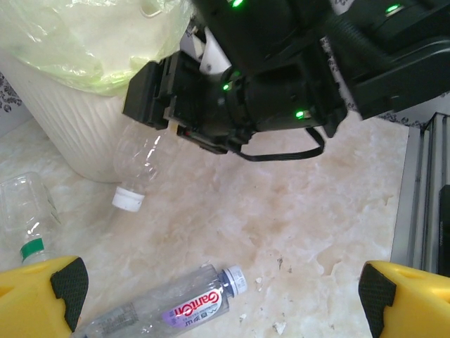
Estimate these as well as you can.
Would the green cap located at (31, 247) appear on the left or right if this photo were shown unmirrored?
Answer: left
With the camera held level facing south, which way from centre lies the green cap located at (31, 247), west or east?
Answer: east
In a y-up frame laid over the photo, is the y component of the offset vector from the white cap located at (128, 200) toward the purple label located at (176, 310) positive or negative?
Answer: negative
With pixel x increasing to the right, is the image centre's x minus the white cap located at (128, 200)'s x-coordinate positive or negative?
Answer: positive
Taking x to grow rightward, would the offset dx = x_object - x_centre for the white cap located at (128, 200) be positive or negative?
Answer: negative
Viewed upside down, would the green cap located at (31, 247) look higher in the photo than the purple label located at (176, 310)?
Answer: no
